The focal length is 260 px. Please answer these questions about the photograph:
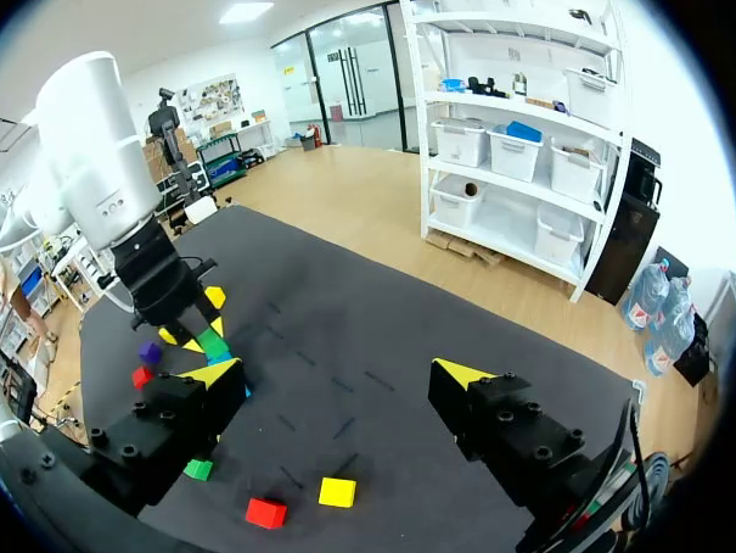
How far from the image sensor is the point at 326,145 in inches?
159.98

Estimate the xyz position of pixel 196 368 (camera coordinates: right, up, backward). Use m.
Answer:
(-0.267, -0.149, -0.321)

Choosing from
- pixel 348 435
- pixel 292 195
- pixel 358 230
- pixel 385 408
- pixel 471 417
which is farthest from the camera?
pixel 292 195

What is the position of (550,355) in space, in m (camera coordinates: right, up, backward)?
(0.265, -0.112, -0.289)

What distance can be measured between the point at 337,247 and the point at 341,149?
379.1cm

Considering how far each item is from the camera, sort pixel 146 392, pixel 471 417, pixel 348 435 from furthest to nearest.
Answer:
1. pixel 348 435
2. pixel 471 417
3. pixel 146 392

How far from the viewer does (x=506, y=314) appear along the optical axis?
1221 mm

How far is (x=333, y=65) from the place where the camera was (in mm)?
2919

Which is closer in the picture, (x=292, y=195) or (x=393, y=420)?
(x=393, y=420)

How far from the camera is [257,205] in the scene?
2536 mm

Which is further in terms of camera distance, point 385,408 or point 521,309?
point 521,309

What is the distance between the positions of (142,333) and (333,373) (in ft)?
1.40

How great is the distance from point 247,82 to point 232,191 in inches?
86.63

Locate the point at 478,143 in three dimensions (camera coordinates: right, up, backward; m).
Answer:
(0.596, 0.689, -1.128)

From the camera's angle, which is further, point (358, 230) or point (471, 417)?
point (358, 230)

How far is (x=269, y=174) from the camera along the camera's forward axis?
10.680 ft

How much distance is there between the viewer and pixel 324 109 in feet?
11.90

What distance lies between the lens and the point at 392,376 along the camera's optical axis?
306mm

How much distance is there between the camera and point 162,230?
19.4 cm

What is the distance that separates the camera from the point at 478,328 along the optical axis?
34.3 centimetres

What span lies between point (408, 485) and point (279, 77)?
542.0cm

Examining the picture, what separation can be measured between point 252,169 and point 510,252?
12.677 ft

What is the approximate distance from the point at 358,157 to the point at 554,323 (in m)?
3.09
